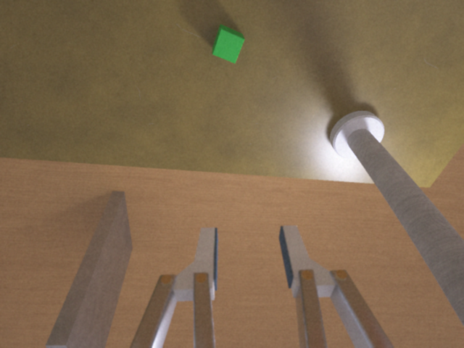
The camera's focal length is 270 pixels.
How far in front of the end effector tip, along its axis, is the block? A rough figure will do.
30 centimetres

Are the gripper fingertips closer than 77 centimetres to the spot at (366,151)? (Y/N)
Y

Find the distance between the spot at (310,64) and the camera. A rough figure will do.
42 centimetres

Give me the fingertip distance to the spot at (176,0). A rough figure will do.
34 centimetres

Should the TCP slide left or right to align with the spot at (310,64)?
Right

